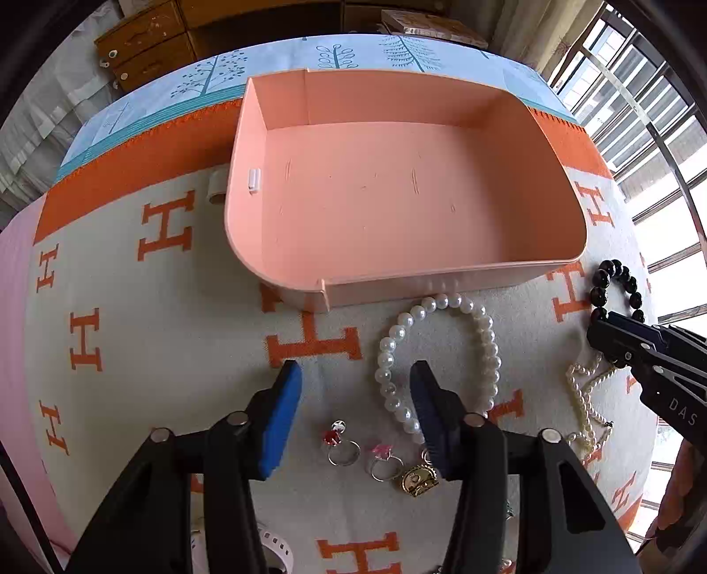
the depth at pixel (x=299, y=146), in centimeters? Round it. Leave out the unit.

15

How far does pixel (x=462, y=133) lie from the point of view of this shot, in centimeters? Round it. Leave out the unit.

16

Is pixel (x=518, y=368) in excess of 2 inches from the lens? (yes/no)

Yes

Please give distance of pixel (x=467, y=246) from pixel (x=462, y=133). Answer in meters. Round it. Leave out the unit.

0.09

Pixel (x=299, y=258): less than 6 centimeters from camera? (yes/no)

No

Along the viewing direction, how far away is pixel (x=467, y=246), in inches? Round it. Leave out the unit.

6

